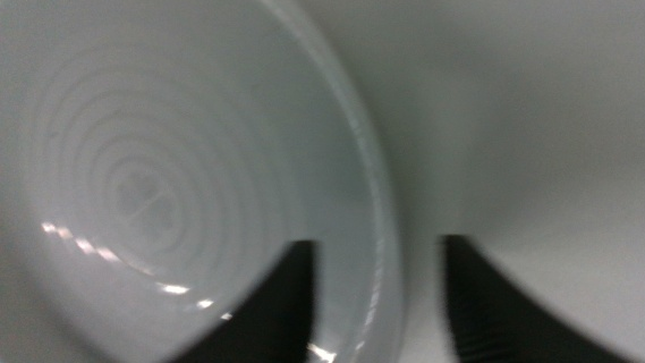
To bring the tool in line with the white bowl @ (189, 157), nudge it left.
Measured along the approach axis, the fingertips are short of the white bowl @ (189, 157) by 3.7 cm.
